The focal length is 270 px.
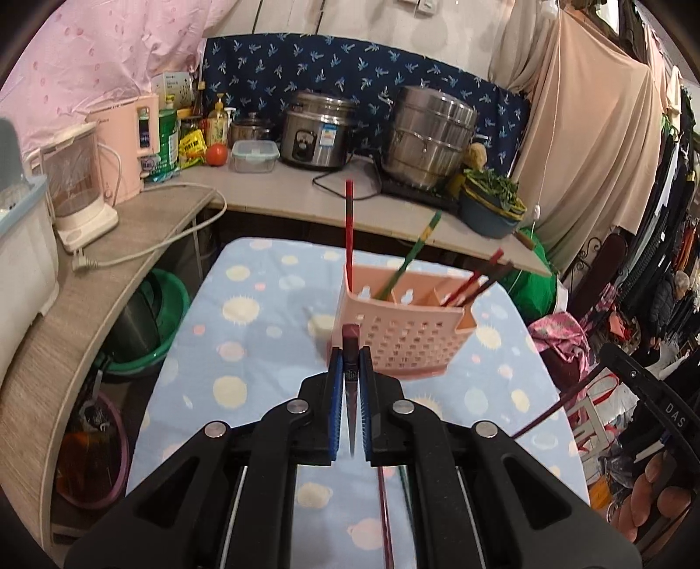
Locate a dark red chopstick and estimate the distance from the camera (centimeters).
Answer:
[350, 339], 11.5 centimeters

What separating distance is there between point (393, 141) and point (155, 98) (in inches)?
26.96

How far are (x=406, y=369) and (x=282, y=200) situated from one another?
1.619 ft

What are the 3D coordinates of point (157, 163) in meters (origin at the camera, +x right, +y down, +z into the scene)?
(-0.538, -0.336, 0.550)

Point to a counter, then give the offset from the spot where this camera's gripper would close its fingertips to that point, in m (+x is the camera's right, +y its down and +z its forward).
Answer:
[271,197], offset (-0.200, -0.253, 0.507)

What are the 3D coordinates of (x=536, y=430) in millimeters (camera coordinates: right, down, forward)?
(309, 244, 320)

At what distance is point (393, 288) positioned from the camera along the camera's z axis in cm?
33.7

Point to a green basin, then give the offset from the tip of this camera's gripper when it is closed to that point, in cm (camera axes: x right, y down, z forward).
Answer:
(170,312), offset (-49.0, 4.4, 48.1)

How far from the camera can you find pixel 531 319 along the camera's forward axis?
3.081ft

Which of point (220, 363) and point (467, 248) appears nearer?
point (220, 363)

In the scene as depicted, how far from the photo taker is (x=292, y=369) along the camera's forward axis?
0.349m

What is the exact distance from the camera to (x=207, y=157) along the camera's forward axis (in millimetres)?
711

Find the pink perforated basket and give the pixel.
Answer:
(407, 342)

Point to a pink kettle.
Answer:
(127,145)

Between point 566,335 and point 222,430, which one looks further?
point 566,335

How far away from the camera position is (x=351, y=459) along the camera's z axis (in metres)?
0.269

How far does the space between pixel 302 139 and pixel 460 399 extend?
0.808 metres

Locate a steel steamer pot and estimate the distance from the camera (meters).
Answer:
[427,136], 0.682 meters

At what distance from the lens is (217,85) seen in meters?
0.814

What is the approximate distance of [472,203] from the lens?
74.6cm

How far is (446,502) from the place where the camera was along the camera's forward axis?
0.040 m

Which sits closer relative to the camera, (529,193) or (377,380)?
(377,380)

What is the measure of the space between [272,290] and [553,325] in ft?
3.583
